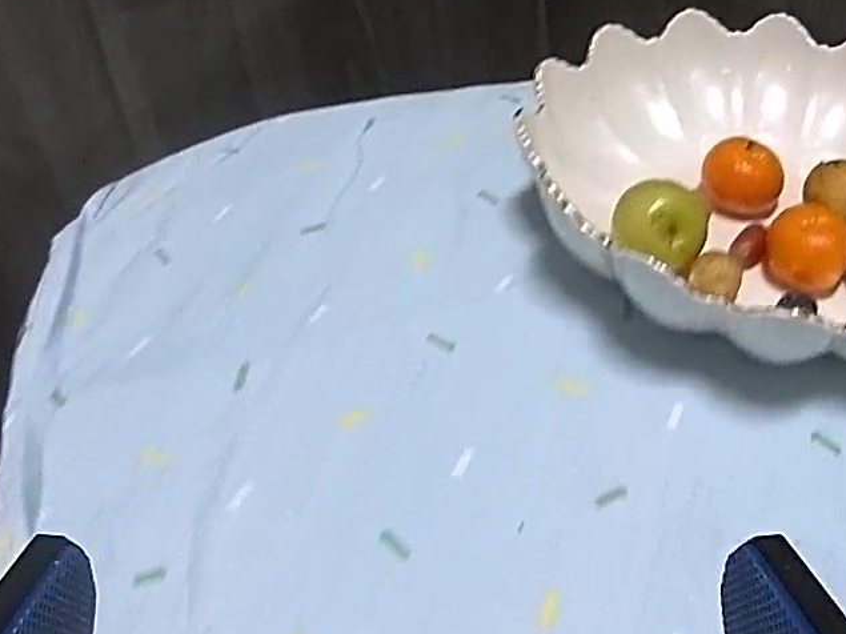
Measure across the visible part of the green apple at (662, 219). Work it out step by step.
True size: about 4.7 cm
Opposite edges: (618, 198), (705, 240)
Size in the image = sqrt((705 - 618)^2 + (240 - 198)^2) = 97 px
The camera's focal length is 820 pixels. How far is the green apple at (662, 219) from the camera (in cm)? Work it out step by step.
Depth = focal length * true size / size in the image = 820 * 4.7 / 97 = 39.7 cm
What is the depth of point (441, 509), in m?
0.331
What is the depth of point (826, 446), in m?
0.325
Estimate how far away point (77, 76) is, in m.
0.523
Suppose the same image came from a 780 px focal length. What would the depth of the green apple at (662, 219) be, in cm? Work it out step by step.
Depth = focal length * true size / size in the image = 780 * 4.7 / 97 = 37.8 cm
